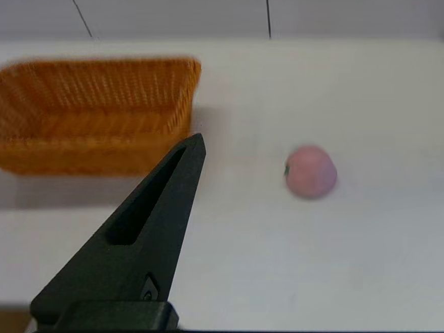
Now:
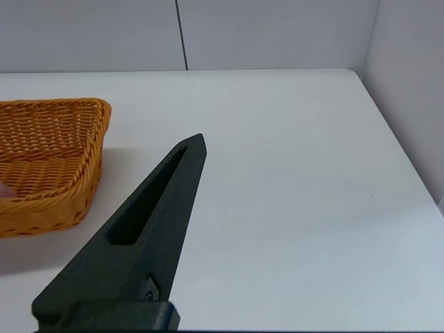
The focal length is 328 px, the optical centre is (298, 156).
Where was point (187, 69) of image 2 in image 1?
[271, 35]
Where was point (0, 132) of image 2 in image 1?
[111, 86]
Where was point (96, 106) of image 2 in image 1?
[189, 65]
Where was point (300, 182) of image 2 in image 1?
[378, 153]
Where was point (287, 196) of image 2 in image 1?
[363, 165]
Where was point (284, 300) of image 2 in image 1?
[353, 265]
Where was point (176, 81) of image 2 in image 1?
[260, 47]
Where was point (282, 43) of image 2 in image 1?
[369, 9]
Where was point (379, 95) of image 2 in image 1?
out of view
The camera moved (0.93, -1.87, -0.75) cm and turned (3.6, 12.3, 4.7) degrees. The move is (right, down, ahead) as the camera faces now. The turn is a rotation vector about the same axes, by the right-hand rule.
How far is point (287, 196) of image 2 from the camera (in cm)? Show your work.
Same point in image 1: (363, 165)
Lens distortion: small
Without the rotation = (363, 165) rotated by (-3.6, -12.3, -4.7) degrees = (293, 183)
Disparity in y = 183 - 196 = -13 px
Pixels from centre = 183 - 156 = 27 px
Depth = (focal length * move down - pixels from centre * move ahead) / disparity = (328 * (-1.87) - 27 * (-0.75)) / (-13) = (-613.36 - (-20.25)) / (-13) = -593.11 / (-13) = 45.6 cm
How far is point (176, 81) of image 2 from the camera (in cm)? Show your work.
Same point in image 1: (260, 47)
Lens distortion: small
Without the rotation = (260, 47) rotated by (-3.6, -12.3, -4.7) degrees = (179, 71)
Disparity in y = 71 - 81 = -10 px
Pixels from centre = 71 - 156 = -85 px
Depth = (focal length * move down - pixels from centre * move ahead) / disparity = (328 * (-1.87) - (-85) * (-0.75)) / (-10) = (-613.36 - 63.75) / (-10) = -677.11 / (-10) = 67.7 cm
